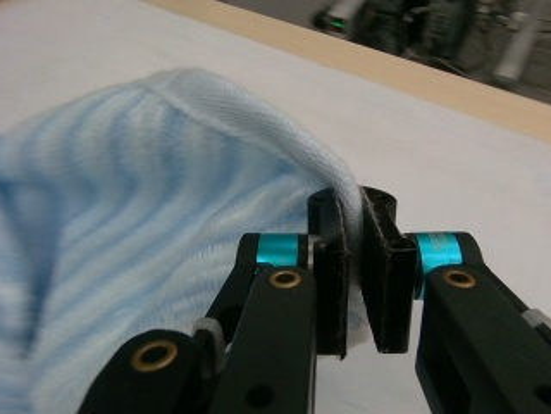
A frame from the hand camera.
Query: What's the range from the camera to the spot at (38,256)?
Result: 7.9 in.
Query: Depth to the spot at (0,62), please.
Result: 14.5 in.
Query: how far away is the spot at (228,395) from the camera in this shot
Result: 1.8 in.
